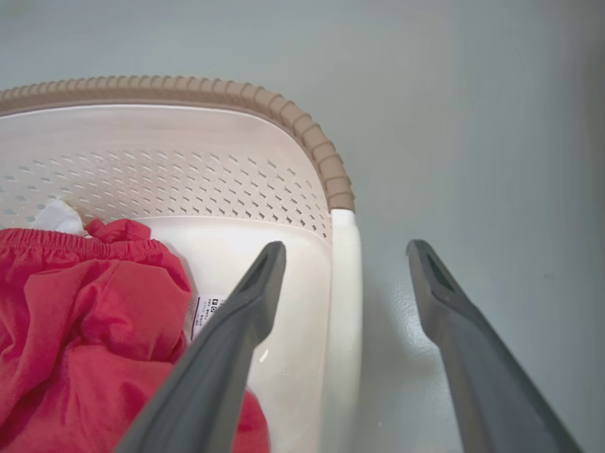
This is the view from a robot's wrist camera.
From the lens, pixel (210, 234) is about 0.27 m away.
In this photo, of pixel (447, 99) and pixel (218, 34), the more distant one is pixel (218, 34).
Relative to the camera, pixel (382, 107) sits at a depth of 0.29 m.
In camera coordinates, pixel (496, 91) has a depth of 0.26 m.
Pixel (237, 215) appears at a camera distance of 0.26 m.
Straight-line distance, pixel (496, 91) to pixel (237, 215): 0.25 m.
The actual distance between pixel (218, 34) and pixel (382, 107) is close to 0.23 m.
